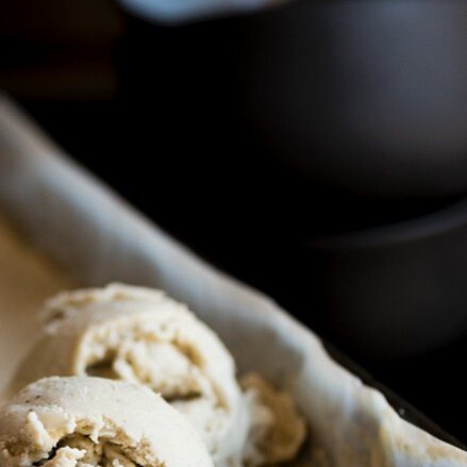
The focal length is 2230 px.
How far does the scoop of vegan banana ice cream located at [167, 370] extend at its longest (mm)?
59 mm

